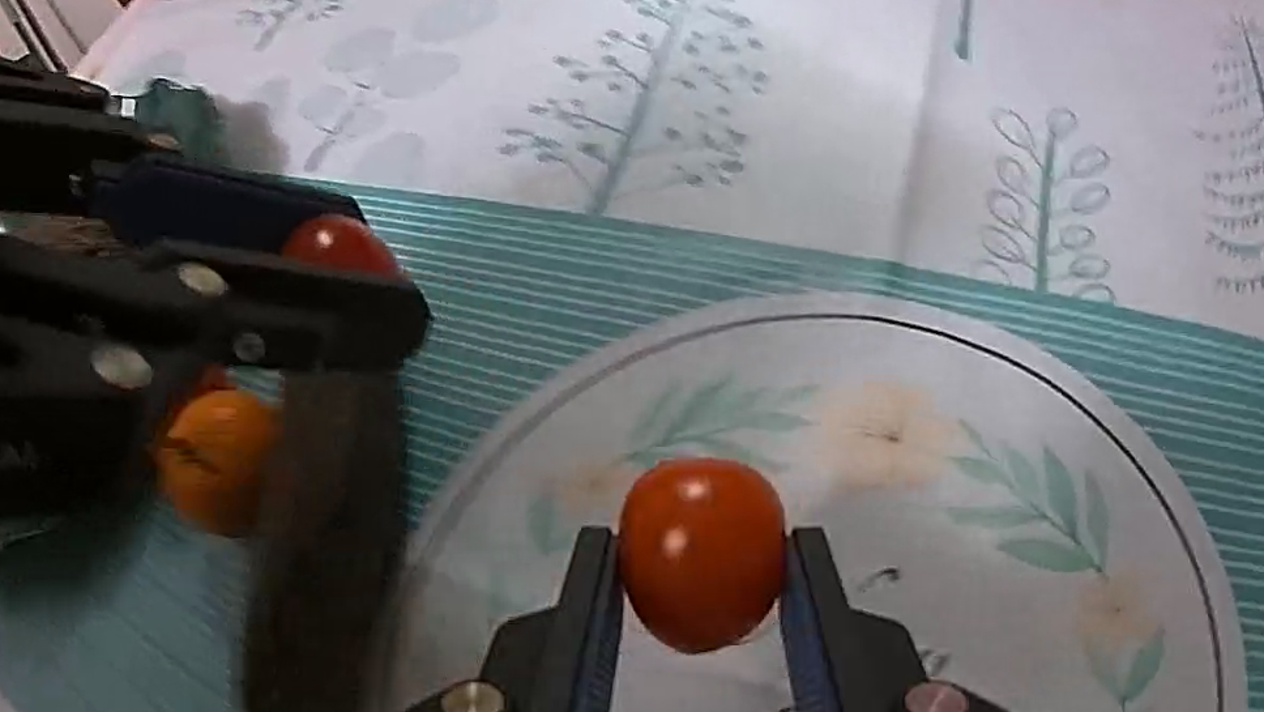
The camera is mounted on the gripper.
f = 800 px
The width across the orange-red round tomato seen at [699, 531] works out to two centimetres.
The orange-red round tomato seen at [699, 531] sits ten centimetres from the camera.
